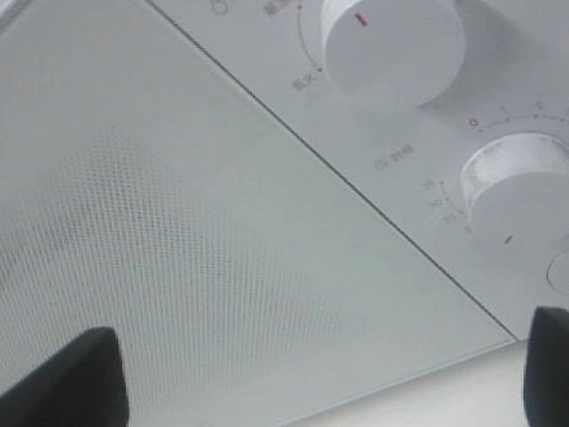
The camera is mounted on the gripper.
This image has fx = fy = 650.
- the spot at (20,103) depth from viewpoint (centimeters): 20.2
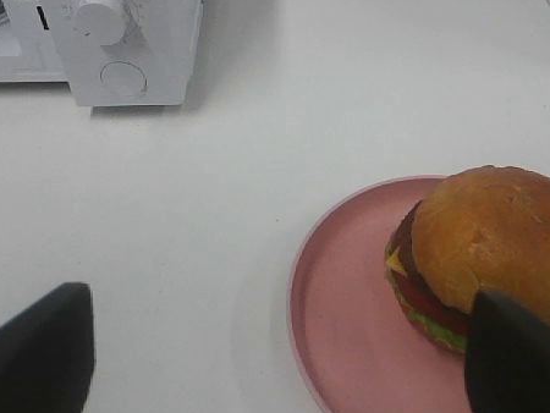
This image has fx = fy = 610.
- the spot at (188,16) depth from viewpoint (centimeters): 52.9
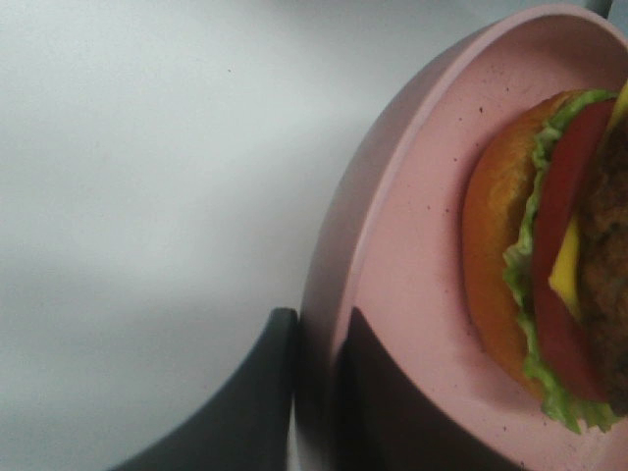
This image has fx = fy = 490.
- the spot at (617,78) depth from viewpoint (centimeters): 16.2
